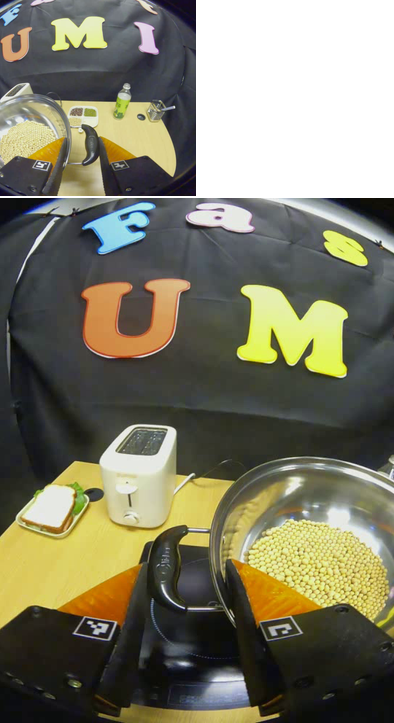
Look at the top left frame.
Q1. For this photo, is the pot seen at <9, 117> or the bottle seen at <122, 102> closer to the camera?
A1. pot

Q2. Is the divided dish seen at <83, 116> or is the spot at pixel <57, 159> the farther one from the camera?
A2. divided dish seen at <83, 116>

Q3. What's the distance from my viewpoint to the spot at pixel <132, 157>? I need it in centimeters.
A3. 8.1

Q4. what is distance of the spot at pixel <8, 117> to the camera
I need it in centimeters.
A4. 18.1

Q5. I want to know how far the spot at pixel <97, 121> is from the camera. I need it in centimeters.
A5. 47.2

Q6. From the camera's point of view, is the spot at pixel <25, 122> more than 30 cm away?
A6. No

